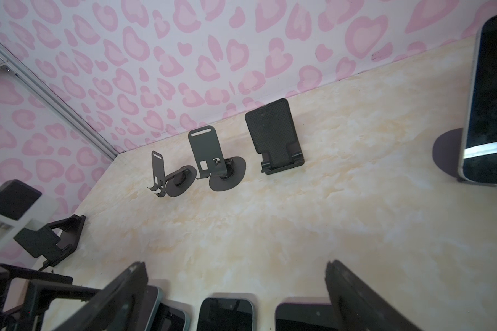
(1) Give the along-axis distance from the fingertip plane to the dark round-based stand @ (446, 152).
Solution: 5.7 inches
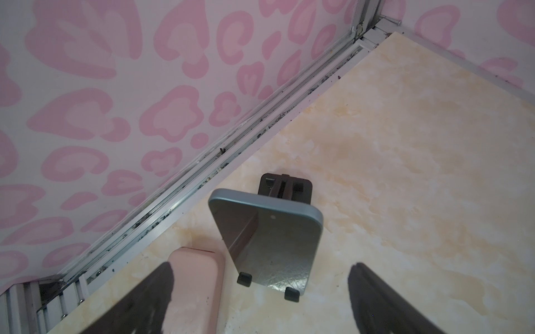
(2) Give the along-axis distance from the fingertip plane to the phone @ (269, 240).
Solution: 1.3 inches
